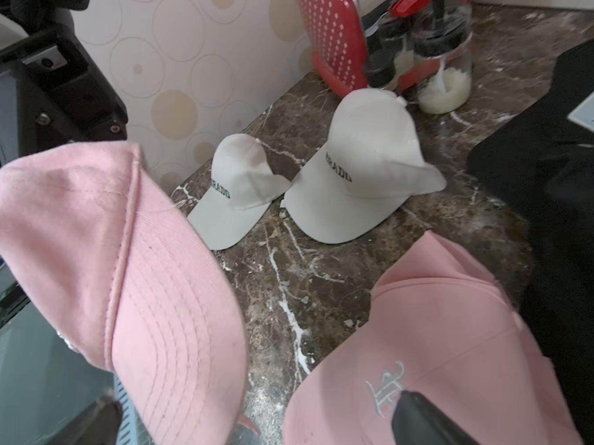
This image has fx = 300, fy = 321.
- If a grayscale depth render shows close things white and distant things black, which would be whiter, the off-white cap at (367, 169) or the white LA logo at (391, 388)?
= the white LA logo
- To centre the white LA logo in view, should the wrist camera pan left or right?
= right
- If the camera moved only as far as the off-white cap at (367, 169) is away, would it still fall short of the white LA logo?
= no
